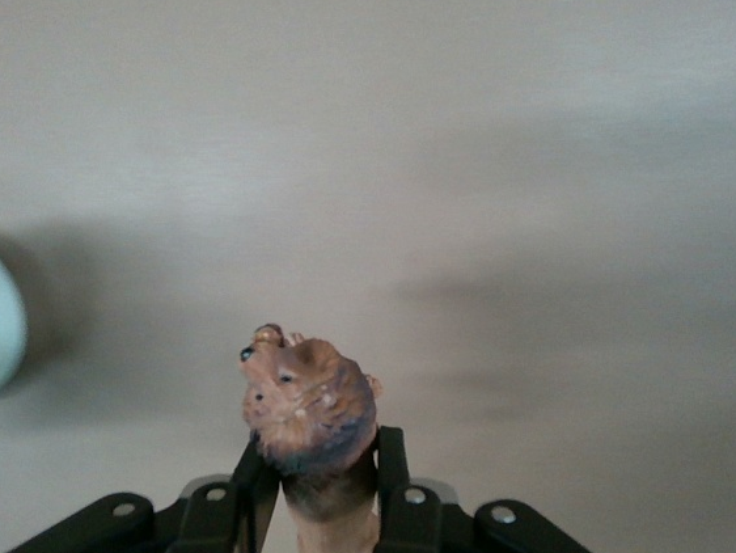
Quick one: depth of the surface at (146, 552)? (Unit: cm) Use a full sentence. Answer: The estimated depth of the surface at (146, 552) from the camera is 10.4 cm.
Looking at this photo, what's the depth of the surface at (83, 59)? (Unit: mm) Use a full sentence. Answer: The distance from the camera to the surface at (83, 59) is 266 mm.
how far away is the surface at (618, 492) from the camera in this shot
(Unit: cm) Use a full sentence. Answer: From the viewpoint of this photo, the surface at (618, 492) is 29.3 cm away.
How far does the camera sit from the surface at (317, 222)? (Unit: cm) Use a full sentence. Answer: The z-distance from the camera to the surface at (317, 222) is 27.5 cm.
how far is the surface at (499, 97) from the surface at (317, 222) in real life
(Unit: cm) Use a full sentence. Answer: The actual distance between the surface at (317, 222) and the surface at (499, 97) is close to 11.2 cm.
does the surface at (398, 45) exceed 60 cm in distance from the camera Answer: no
